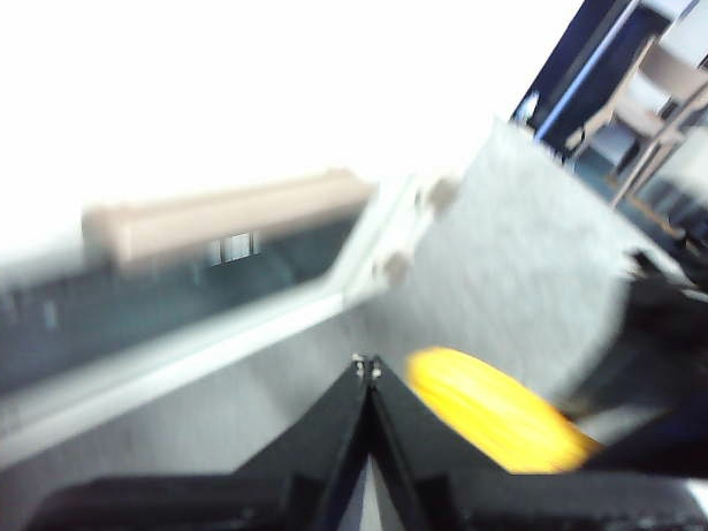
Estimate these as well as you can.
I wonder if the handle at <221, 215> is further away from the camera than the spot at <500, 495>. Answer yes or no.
Yes.
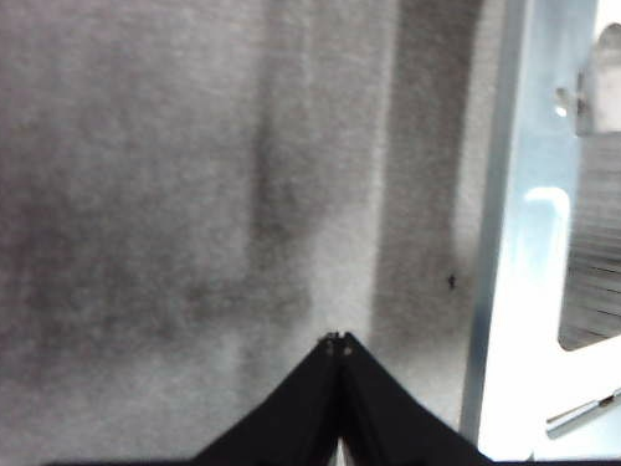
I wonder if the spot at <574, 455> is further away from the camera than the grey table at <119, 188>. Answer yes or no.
Yes.
